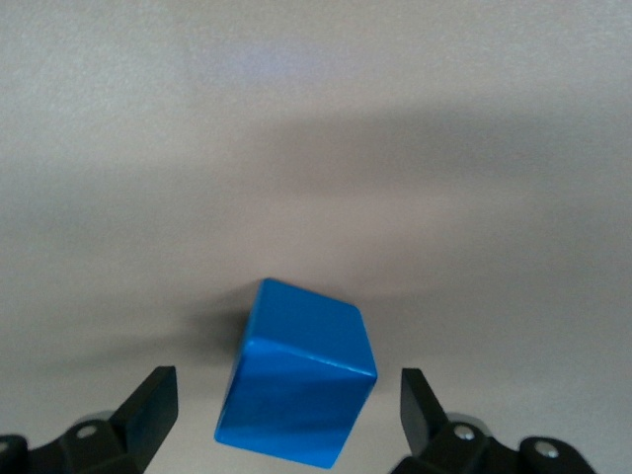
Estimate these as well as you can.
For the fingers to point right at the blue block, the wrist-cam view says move up.
